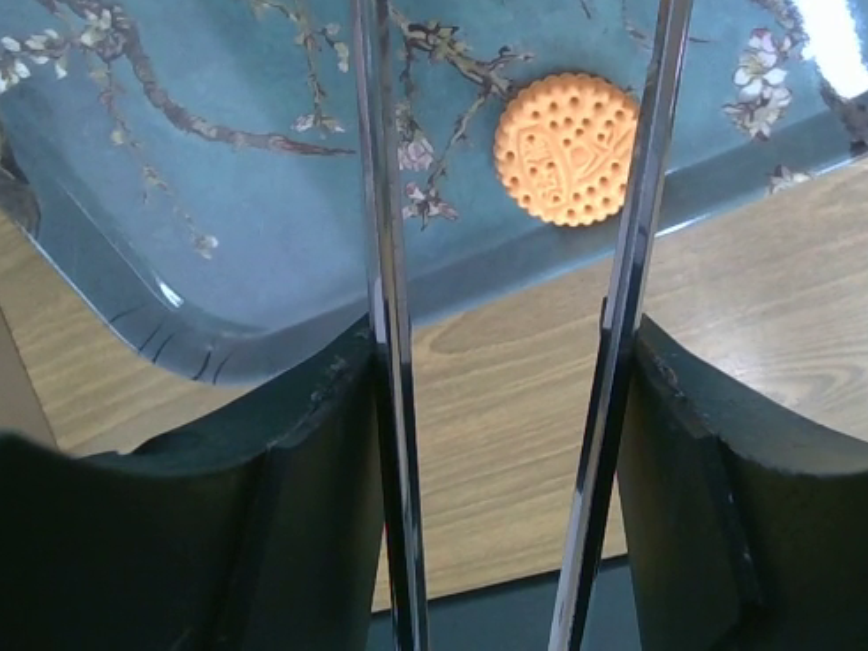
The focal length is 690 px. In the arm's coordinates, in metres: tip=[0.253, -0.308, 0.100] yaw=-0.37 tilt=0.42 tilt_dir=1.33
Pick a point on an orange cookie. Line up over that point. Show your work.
Orange cookie: at (566, 133)
Spot straight below the gripper: (519, 183)
Offset right in the picture ≈ 0.014 m
Offset up in the picture ≈ 0.016 m
Picture right, in the arm's axes = (cos(yaw), sin(yaw)) = (cos(-0.37), sin(-0.37)) = (0.932, -0.362)
Picture up, in the arm's axes = (-sin(yaw), cos(yaw)) = (0.362, 0.932)
Move = offset right × picture right + offset up × picture up = 0.014 × (0.932, -0.362) + 0.016 × (0.362, 0.932) = (0.019, 0.010) m
Goal = tip + move = (0.253, -0.308) + (0.019, 0.010) = (0.272, -0.298) m
Distance to move = √(0.019² + 0.010²) = 0.021 m
Already lined up (within 0.02 m)? 0.021 ≥ 0.02, so no
